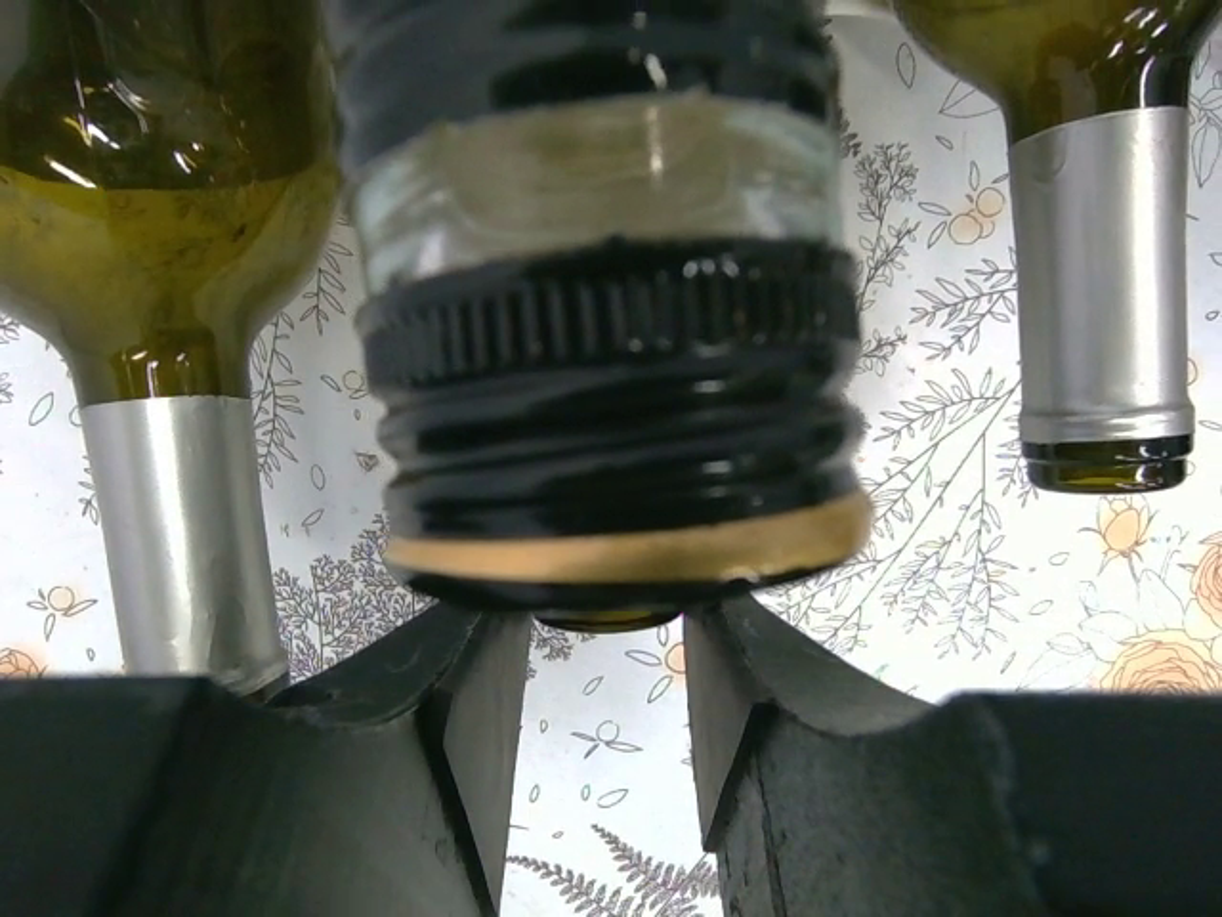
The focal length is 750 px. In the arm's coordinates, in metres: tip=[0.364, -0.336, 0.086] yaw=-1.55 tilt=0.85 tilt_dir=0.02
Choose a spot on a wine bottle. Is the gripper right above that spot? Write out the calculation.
Wine bottle: pixel (608, 319)
Going straight down, the gripper lands at: (604, 562)
Error right in the image ≈ 0.001 m
Error up in the image ≈ 0.037 m
Image right, in the arm's axes = (cos(yaw), sin(yaw)) = (cos(-1.55), sin(-1.55)) = (0.021, -1.000)
Image up, in the arm's axes = (-sin(yaw), cos(yaw)) = (1.000, 0.021)
Move = error right * image right + error up * image up = 0.001 * (0.021, -1.000) + 0.037 * (1.000, 0.021) = (0.037, 0.000) m
New position = tip + move = (0.364, -0.336) + (0.037, 0.000) = (0.401, -0.336) m
Distance to move = sqrt(0.037^2 + 0.000^2) = 0.037 m
Lined up (within 0.02 m)? 0.037 >= 0.02, so no
